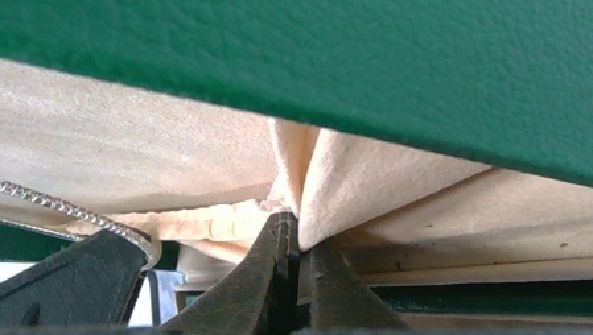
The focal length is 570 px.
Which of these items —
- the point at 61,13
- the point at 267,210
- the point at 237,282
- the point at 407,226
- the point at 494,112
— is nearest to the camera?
the point at 61,13

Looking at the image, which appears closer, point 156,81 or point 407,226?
point 156,81

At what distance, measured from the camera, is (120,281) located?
0.172 metres

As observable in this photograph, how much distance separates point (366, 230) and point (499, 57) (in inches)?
2.69

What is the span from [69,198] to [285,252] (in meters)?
0.100

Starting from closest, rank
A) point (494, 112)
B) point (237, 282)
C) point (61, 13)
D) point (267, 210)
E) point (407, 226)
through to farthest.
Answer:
point (61, 13)
point (494, 112)
point (237, 282)
point (407, 226)
point (267, 210)

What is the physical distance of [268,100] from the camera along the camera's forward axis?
0.172ft

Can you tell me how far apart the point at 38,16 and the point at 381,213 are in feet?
0.272

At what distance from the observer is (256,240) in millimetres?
120

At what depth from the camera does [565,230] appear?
93mm

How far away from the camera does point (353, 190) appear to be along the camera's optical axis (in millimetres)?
111

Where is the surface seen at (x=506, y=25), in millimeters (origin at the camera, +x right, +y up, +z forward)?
(26, 17, 69)

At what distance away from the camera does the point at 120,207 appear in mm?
196

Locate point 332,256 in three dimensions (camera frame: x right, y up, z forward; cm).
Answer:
(0.7, -1.7, 11.1)

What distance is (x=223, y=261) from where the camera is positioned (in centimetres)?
21.0

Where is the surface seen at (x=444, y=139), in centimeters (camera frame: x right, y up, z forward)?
(1.6, 0.3, 6.1)

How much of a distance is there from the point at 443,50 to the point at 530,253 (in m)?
0.053

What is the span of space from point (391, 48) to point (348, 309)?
0.041m

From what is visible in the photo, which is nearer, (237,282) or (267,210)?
(237,282)

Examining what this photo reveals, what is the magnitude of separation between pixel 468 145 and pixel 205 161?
9.7cm

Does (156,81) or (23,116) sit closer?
(156,81)

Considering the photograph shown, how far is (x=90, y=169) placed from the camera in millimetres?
162

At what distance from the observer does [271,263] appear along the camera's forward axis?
10.6cm
